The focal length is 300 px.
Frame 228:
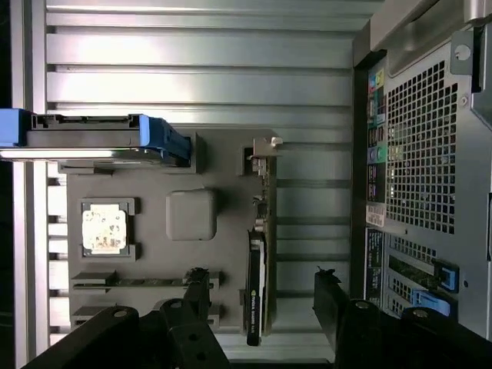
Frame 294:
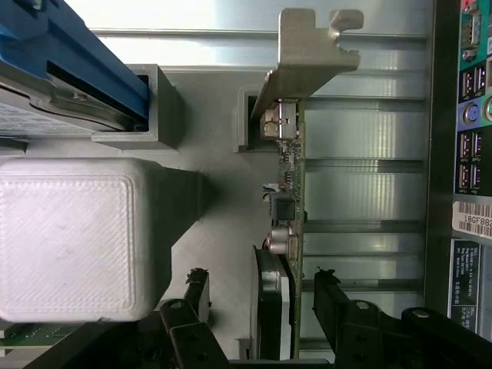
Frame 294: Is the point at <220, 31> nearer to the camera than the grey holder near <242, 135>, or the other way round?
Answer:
The grey holder near <242, 135> sits closer.
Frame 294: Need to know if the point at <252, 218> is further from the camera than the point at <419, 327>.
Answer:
yes
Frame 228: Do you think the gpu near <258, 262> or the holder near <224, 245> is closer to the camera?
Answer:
The gpu is nearer the lens.
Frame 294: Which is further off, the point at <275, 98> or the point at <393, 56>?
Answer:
The point at <393, 56> is further.
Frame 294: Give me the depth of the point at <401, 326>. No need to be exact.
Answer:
It's 94 millimeters away.
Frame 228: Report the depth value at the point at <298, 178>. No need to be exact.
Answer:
It's 322 millimeters away.
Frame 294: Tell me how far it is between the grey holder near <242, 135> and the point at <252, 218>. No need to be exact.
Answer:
Somewhere around 62 millimeters.
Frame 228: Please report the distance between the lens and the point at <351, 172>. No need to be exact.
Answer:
Around 309 millimeters.
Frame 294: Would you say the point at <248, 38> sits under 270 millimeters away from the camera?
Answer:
yes
